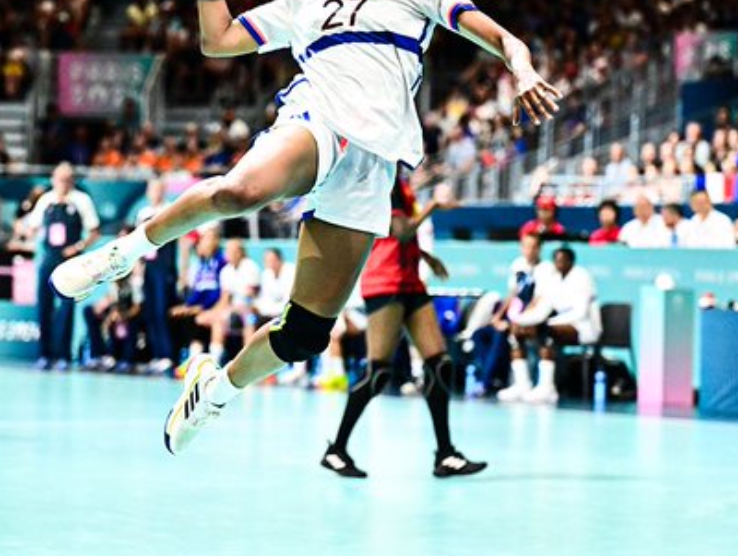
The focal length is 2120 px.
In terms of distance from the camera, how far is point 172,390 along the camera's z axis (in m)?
20.5

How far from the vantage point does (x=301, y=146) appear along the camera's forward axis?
801cm

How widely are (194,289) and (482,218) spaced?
554cm

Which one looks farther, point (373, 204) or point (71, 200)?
point (71, 200)

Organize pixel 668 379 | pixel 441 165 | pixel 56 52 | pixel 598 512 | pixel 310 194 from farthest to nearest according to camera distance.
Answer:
pixel 56 52, pixel 441 165, pixel 668 379, pixel 598 512, pixel 310 194

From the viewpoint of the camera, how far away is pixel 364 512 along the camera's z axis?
433 inches

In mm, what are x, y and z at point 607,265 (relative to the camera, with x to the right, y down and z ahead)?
(2392, -130, 21252)

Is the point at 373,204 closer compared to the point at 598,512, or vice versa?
the point at 373,204

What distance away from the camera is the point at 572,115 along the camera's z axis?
102ft

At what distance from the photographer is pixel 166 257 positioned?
22886mm

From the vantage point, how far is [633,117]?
3022 centimetres

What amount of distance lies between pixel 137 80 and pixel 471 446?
77.5ft

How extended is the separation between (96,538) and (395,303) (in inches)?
151

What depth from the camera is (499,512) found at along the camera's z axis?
11189mm

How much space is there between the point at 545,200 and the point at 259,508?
1116cm

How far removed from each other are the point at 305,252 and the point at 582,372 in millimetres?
12668

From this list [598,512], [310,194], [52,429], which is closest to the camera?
[310,194]

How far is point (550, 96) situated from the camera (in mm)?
7221

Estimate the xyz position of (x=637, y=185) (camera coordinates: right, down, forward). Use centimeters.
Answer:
(328, -113, 2589)

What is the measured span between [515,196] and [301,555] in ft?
67.1

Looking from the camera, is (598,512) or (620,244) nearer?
(598,512)

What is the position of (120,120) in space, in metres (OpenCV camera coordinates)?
(-4.42, -2.79, 37.57)

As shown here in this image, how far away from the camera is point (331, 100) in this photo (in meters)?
8.28
